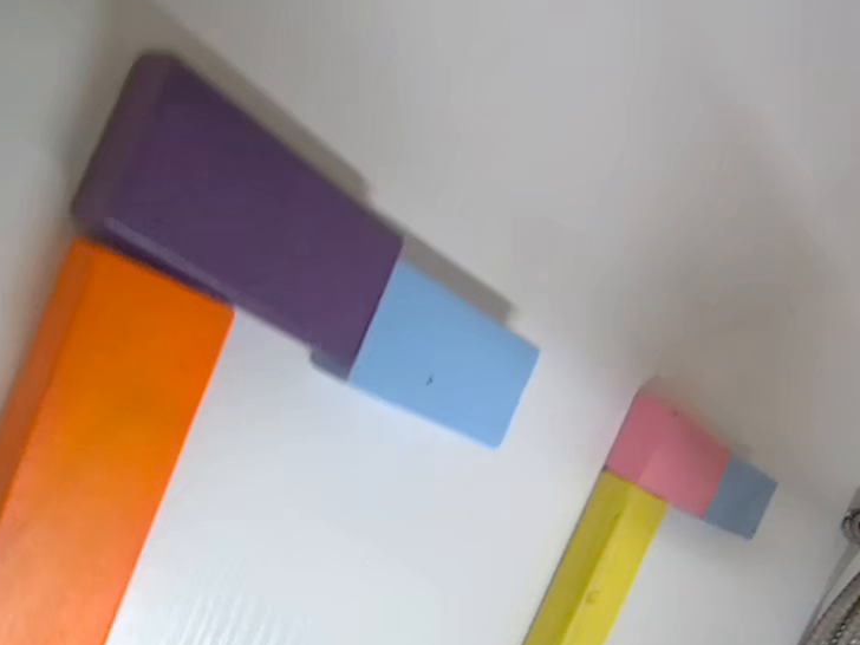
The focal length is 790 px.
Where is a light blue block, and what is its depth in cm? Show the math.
Location: (440, 363)
Opposite edges: (402, 407), (471, 305)
Span in the image = √((471 − 402)² + (407 − 305)²) = 123 px
Real span ≈ 2.8 cm
Distance from the camera = focal length × real span ÷ span in the image = 790 × 2.8 ÷ 123 = 18.0 cm
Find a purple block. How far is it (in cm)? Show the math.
Location: (203, 195)
Opposite edges: (104, 131), (388, 280)
Span in the image = √((388 − 104)² + (280 − 131)²) = 321 px
Real span ≈ 6.0 cm
Distance from the camera = focal length × real span ÷ span in the image = 790 × 6.0 ÷ 321 = 14.8 cm
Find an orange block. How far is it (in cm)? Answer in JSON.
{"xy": [109, 388], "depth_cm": 13.7}
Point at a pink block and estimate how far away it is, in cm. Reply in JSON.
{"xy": [669, 456], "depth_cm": 27.7}
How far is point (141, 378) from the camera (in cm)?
14.0
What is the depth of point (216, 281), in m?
0.142
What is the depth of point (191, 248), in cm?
13.7
